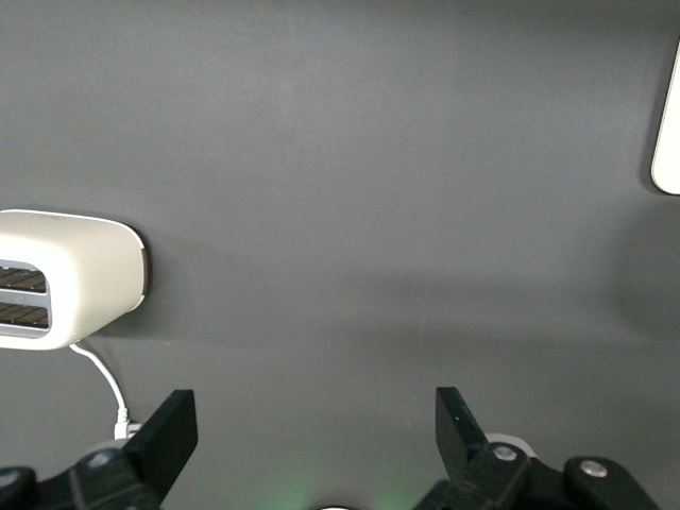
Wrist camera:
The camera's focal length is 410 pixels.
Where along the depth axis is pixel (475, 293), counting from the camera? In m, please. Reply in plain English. Maybe 0.586 metres.
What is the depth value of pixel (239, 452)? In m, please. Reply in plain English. It's 0.667 metres away.
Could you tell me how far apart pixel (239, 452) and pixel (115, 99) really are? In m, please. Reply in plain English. 0.560 metres or so.
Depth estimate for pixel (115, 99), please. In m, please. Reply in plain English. 0.548 metres from the camera.
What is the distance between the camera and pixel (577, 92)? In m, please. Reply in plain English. About 0.518 metres.
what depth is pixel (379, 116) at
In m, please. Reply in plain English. Roughly 0.537 metres.
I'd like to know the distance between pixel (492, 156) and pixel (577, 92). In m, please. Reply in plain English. About 0.128 metres, straight-line.
